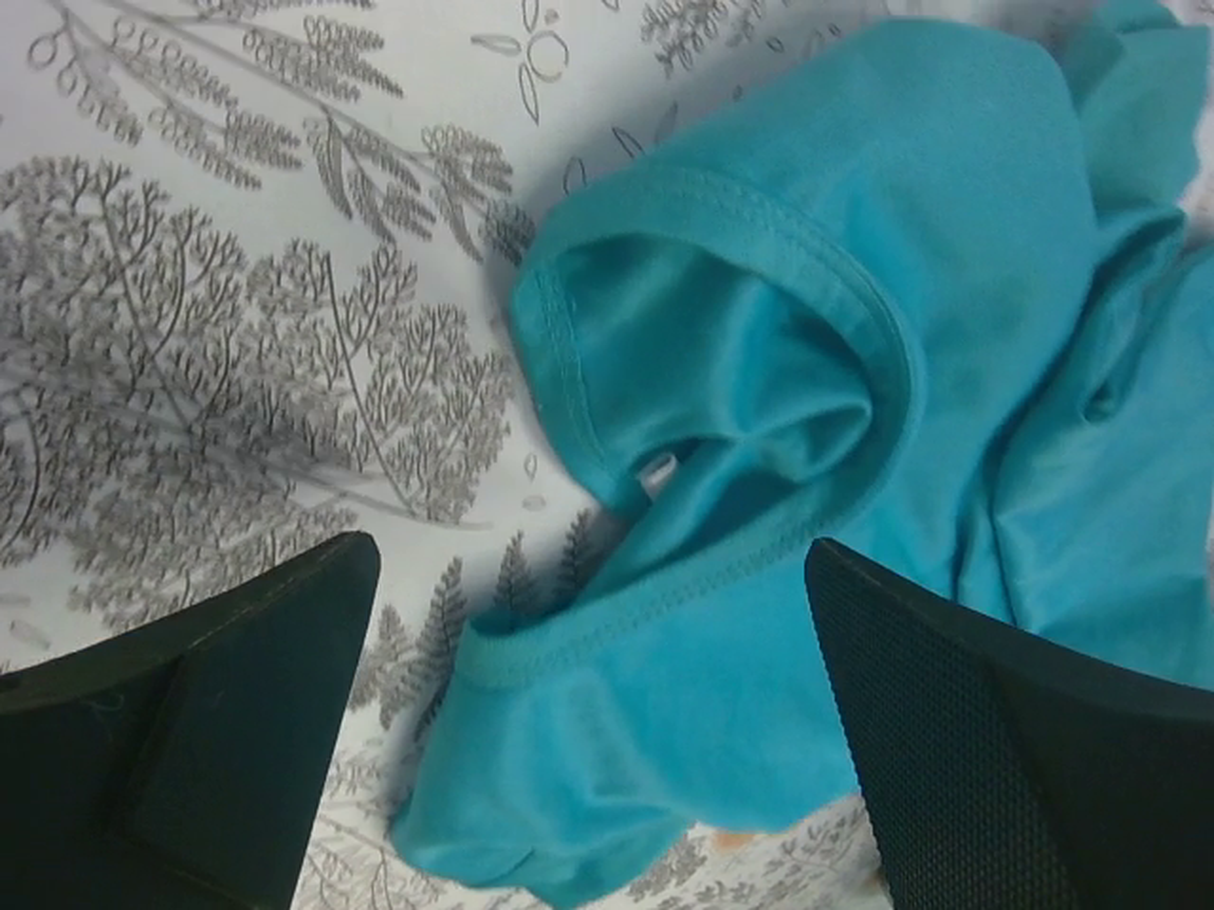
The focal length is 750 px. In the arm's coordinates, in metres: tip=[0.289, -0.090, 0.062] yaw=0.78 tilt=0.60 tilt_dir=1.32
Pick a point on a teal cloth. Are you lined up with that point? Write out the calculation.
Teal cloth: at (886, 298)
Spot straight below the gripper: (497, 451)
Offset right in the picture ≈ 0.073 m
Offset up in the picture ≈ 0.040 m
Picture right, in the arm's axes = (cos(yaw), sin(yaw)) = (cos(0.78), sin(0.78)) = (0.711, 0.703)
Picture up, in the arm's axes = (-sin(yaw), cos(yaw)) = (-0.703, 0.711)
Move = offset right × picture right + offset up × picture up = 0.073 × (0.711, 0.703) + 0.040 × (-0.703, 0.711) = (0.024, 0.080) m
New position = tip + move = (0.289, -0.090) + (0.024, 0.080) = (0.313, -0.010) m
Distance to move = √(0.024² + 0.080²) = 0.084 m
Lined up (within 0.02 m)? 0.084 ≥ 0.02, so no
